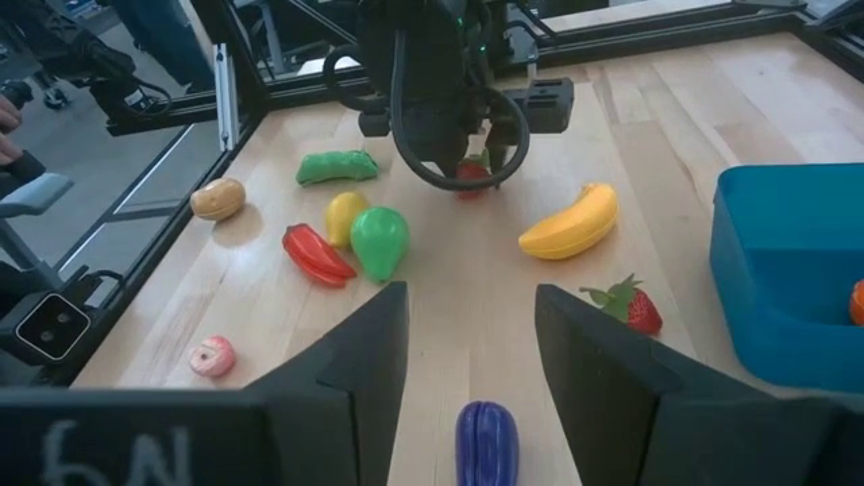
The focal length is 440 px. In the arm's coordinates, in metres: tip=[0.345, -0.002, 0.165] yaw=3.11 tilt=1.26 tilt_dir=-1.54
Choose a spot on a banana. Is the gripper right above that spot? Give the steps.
Banana: at (570, 226)
Where the gripper would land: below the image
Error right in the image ≈ 0.070 m
Error up in the image ≈ 0.193 m
Image right, in the arm's axes = (cos(yaw), sin(yaw)) = (cos(3.11), sin(3.11)) = (-1.000, 0.032)
Image up, in the arm's axes = (-sin(yaw), cos(yaw)) = (-0.032, -1.000)
Move = error right × image right + error up × image up = 0.070 × (-1.000, 0.032) + 0.193 × (-0.032, -1.000) = (-0.076, -0.191) m
New position = tip + move = (0.345, -0.002) + (-0.076, -0.191) = (0.269, -0.193) m
Length of the move = √((-0.076)² + (-0.191)²) = 0.206 m
Lined up (within 0.02 m)? 0.206 ≥ 0.02, so no
